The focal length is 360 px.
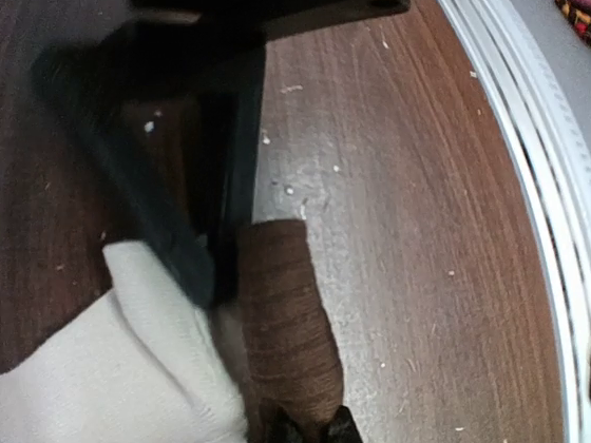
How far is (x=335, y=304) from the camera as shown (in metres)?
0.112

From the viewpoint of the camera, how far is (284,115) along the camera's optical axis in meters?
0.128

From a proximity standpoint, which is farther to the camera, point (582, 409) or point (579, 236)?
point (579, 236)

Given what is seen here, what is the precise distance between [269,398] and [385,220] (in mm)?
76

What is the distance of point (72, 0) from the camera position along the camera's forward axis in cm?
11.2

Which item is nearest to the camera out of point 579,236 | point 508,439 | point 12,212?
point 12,212

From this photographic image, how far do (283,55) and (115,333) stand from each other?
121mm

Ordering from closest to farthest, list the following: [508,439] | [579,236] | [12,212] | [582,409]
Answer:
[12,212]
[508,439]
[582,409]
[579,236]

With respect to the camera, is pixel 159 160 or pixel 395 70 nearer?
pixel 159 160

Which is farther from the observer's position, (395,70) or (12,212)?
(395,70)

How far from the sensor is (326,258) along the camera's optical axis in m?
0.116

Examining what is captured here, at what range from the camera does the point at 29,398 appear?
71 millimetres

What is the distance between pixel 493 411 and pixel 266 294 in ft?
0.382

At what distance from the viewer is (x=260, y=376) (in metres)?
0.084

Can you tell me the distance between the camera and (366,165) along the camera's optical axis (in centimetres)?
13.4

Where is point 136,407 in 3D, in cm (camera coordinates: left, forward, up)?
(4.4, 8.1, -5.0)

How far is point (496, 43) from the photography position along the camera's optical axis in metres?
0.219

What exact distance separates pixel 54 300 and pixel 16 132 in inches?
2.29

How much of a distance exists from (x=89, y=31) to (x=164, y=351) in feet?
0.399

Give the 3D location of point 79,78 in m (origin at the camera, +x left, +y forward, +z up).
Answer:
(0.046, 0.062, 0.031)

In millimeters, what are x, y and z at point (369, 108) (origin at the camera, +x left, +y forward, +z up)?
(-31, 145, 49)

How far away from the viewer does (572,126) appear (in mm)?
226
